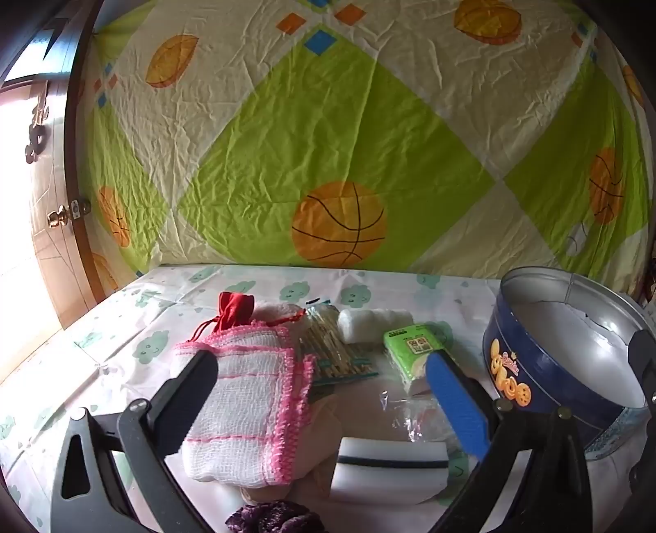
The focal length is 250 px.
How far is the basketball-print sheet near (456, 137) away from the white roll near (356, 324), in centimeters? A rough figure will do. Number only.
28
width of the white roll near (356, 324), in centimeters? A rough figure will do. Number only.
3
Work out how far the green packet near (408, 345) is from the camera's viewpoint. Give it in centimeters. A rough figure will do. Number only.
21
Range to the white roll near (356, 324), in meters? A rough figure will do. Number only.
0.23
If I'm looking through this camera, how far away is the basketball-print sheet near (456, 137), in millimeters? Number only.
266
